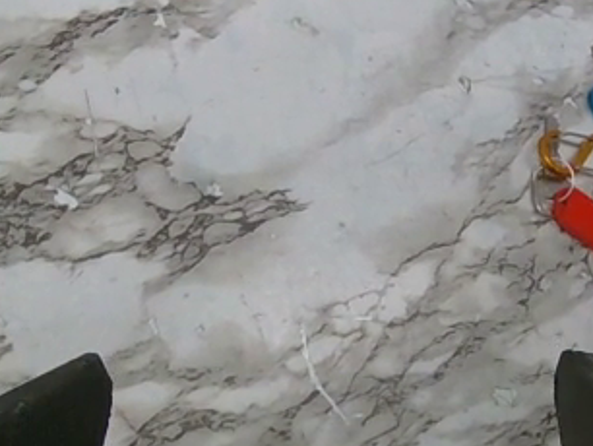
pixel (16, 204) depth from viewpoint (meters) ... 0.286
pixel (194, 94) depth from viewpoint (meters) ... 0.318
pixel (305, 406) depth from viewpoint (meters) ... 0.289
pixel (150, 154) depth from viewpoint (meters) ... 0.305
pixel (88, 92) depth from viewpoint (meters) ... 0.306
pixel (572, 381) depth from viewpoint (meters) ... 0.133
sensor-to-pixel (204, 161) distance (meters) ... 0.310
